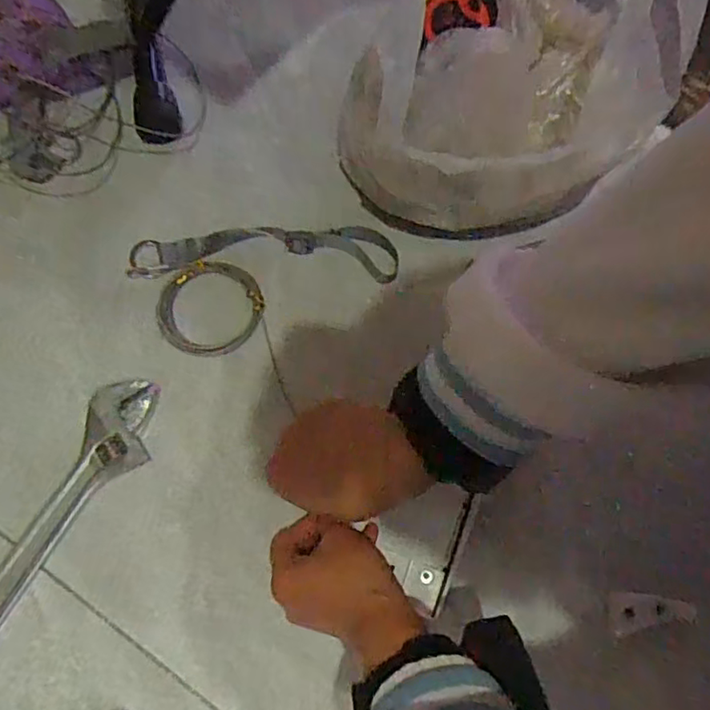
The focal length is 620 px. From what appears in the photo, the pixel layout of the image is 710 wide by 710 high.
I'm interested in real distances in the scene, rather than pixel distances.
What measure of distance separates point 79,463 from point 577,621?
1.261 feet

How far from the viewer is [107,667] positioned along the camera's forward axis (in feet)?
1.439

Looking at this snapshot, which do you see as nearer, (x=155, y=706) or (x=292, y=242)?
(x=155, y=706)

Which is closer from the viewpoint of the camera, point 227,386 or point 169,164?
point 227,386

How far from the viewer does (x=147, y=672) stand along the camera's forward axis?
43.8 centimetres

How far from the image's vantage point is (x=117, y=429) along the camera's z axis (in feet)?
1.560

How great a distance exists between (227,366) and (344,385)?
95mm

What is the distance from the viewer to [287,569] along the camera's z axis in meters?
0.397

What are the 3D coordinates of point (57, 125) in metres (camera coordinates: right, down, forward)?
(-0.267, -0.206, 0.558)

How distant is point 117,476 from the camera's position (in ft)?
1.533

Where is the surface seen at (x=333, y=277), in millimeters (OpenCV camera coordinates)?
(-18, -65, 522)

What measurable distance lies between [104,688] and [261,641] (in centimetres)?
11.2

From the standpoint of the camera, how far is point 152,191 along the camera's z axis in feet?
1.797

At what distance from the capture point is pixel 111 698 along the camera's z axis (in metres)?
0.432

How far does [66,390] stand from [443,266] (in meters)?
0.322

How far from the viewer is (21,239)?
1.743ft

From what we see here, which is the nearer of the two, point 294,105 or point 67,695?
point 67,695

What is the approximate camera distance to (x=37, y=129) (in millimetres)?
557

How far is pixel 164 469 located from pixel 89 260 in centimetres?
19.5

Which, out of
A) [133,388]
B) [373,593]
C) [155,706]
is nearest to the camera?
[373,593]

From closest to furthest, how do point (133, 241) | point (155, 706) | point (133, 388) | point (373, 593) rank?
point (373, 593), point (155, 706), point (133, 388), point (133, 241)

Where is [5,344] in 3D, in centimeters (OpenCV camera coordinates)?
(-28.2, -0.9, 50.2)

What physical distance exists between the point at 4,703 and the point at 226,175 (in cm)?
43.8
